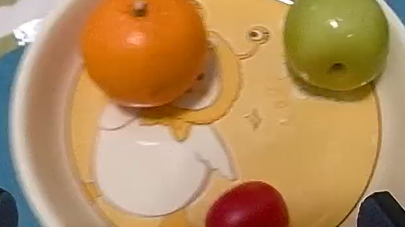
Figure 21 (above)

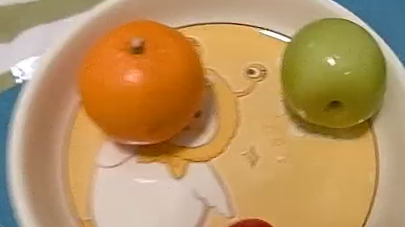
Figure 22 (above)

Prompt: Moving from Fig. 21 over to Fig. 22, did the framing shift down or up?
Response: up

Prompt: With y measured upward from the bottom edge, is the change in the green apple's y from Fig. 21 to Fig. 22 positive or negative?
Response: negative

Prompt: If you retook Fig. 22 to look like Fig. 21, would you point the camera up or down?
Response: down

